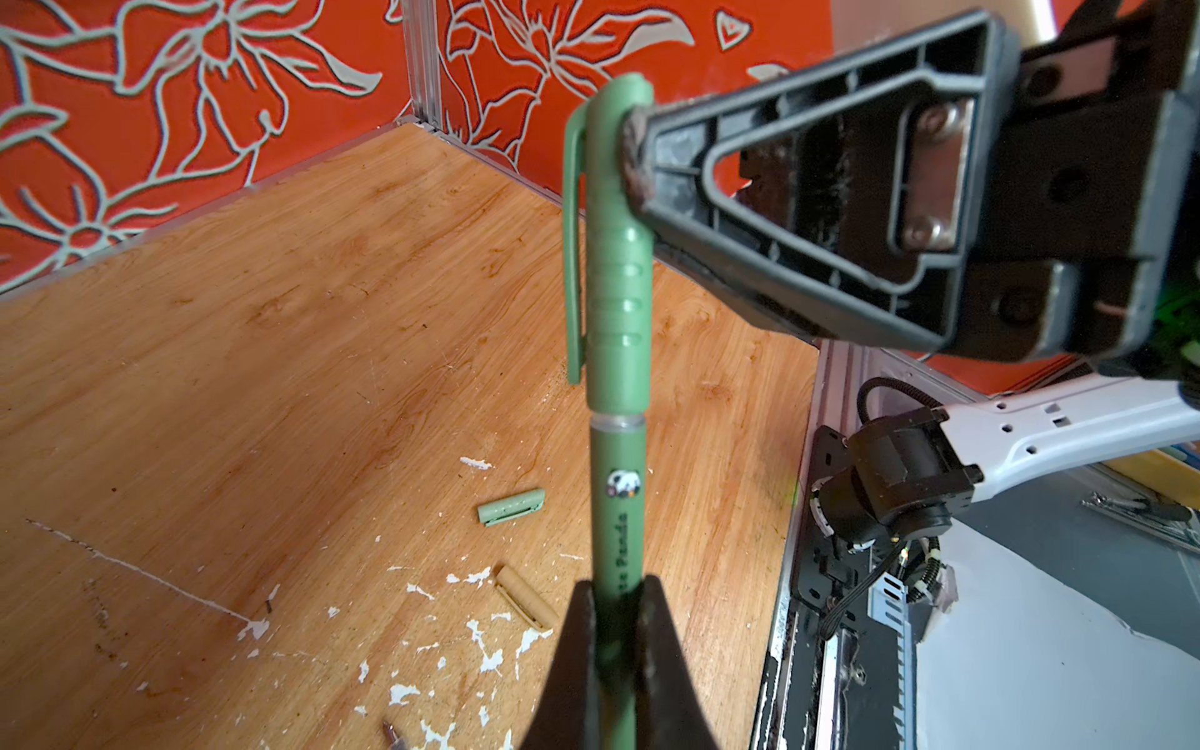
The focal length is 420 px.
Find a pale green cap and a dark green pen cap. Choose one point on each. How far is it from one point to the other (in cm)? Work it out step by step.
Pale green cap: pixel (511, 508), depth ≈ 36.2 cm
Dark green pen cap: pixel (617, 293), depth ≈ 7.4 cm
Offset across the image ≈ 15.6 cm
Depth offset = 36.2 - 7.4 = 28.8 cm
Total distance = √(offset across the image² + depth offset²) = √(15.6² + 28.8²) = 32.8 cm
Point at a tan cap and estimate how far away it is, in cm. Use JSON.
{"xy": [525, 605], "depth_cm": 33.1}
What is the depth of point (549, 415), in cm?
43.2
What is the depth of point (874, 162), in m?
0.095
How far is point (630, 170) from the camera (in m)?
0.072
